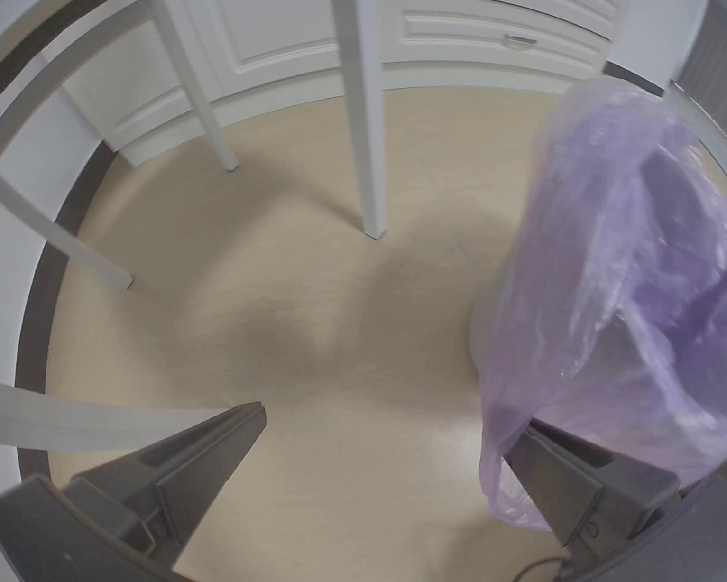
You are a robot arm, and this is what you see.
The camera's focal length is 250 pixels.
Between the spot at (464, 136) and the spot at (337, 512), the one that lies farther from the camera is the spot at (464, 136).
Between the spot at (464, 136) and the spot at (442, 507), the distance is 643mm.
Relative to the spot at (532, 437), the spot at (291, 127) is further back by 448mm.
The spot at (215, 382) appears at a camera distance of 297mm.
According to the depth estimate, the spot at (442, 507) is 216mm from the camera.
